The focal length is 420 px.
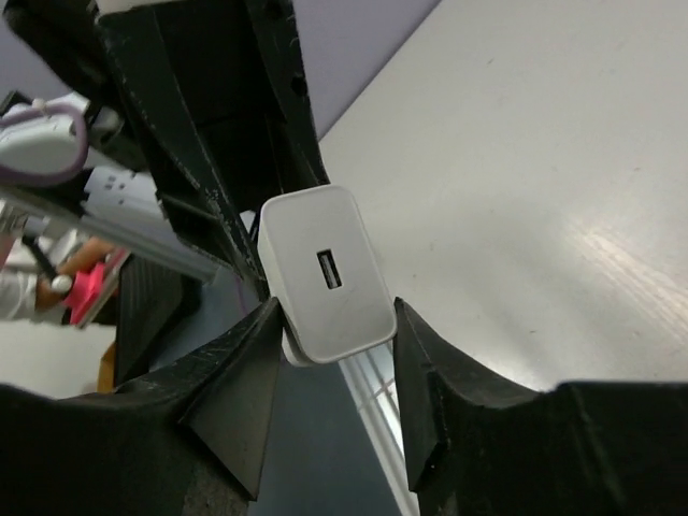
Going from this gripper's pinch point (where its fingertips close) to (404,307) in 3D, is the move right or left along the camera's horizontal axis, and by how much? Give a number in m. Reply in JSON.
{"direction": "right", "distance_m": 0.022}

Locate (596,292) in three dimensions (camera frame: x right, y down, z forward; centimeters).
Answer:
(21.6, 3.3, 37.2)

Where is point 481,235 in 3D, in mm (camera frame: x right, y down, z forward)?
(145, -23, 477)

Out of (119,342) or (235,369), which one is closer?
(235,369)

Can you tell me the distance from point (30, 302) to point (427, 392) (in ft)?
5.01

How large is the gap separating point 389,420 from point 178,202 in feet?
1.17

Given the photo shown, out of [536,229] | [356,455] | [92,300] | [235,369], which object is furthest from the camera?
[92,300]

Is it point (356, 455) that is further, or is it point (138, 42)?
point (356, 455)

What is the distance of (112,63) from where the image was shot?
0.16m

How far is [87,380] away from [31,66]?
1.10m

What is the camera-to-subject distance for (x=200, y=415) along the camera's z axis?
0.222 ft

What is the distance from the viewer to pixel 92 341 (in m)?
1.44

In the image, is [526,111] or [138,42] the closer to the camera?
[138,42]

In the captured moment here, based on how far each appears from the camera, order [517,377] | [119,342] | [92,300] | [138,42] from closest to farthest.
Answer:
1. [138,42]
2. [517,377]
3. [119,342]
4. [92,300]

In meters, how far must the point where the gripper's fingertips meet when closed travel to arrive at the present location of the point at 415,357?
0.06

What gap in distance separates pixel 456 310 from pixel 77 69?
1.269 ft

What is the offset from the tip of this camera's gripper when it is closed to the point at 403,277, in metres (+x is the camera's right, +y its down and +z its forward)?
(0.069, 0.009, 0.382)

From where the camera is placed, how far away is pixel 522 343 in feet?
1.30

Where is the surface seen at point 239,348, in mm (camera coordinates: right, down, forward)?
(-26, 21, 97)

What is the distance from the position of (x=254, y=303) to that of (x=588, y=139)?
54.8cm

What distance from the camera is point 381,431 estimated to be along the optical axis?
461mm

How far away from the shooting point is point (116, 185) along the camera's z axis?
495 mm

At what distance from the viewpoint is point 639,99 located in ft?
1.36

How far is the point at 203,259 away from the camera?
2.720 ft

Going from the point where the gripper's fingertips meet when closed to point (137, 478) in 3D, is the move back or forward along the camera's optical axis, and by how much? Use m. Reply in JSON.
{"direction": "back", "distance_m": 0.094}

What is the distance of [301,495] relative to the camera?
503 mm

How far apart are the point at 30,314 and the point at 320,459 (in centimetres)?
120.7
